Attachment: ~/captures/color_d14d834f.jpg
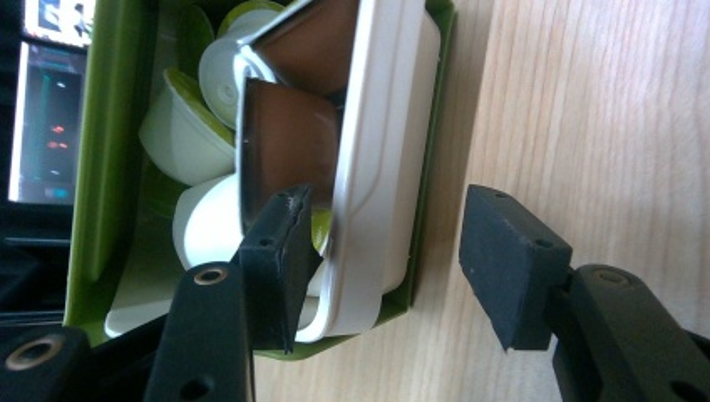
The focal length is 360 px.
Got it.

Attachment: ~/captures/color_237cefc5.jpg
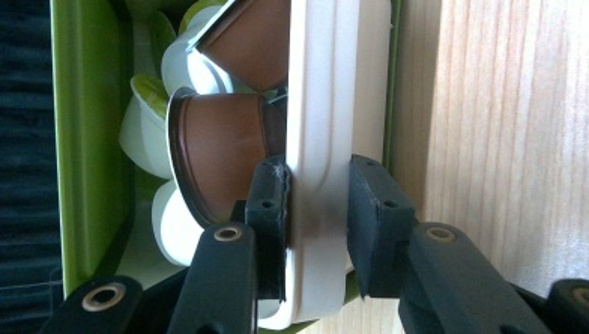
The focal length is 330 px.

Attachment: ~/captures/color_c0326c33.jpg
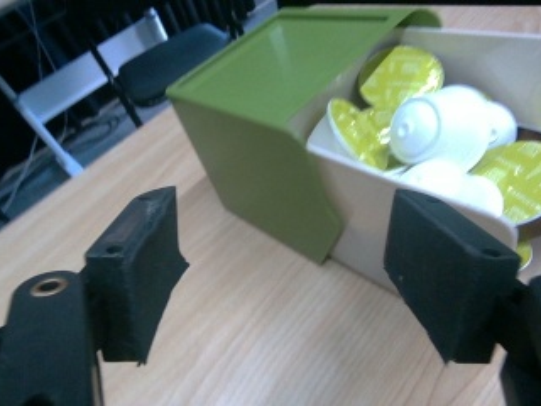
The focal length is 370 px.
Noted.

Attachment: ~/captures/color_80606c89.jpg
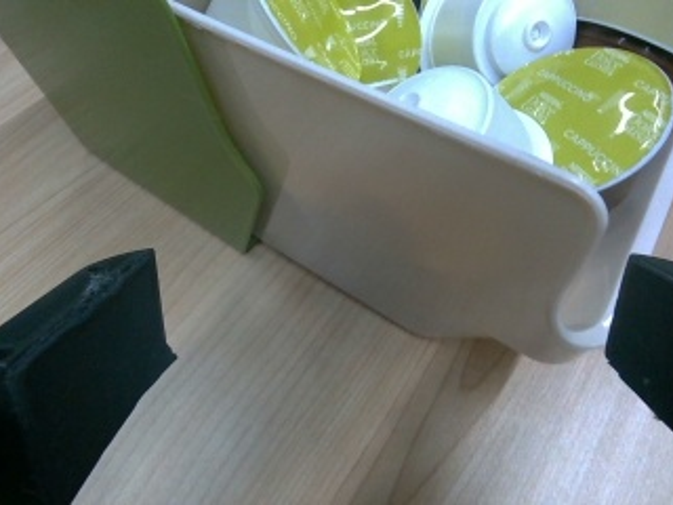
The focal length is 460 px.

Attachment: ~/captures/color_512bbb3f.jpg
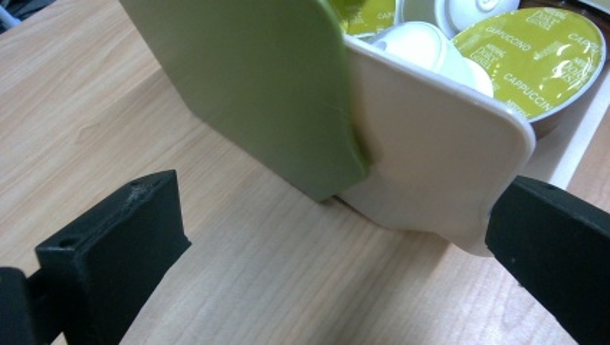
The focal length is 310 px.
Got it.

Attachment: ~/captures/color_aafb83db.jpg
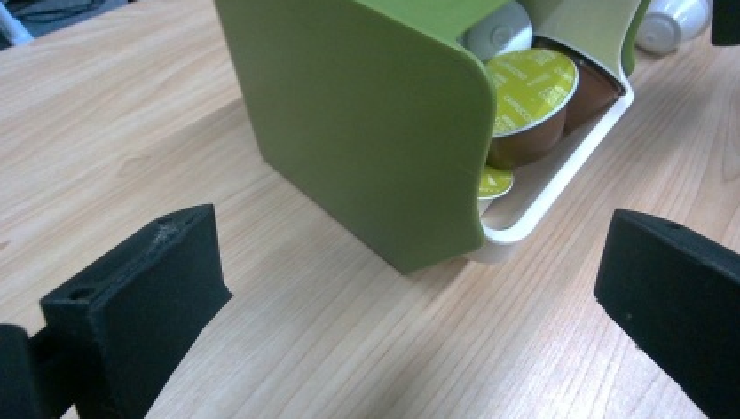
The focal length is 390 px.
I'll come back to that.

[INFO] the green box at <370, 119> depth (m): 0.14
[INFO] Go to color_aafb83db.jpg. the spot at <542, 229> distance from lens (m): 0.22
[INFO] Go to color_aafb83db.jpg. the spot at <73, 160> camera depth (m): 0.24
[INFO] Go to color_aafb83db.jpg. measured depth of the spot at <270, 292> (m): 0.19
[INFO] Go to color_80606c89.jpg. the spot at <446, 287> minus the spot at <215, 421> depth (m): -0.04
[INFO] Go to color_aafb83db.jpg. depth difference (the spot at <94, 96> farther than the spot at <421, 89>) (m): 0.17
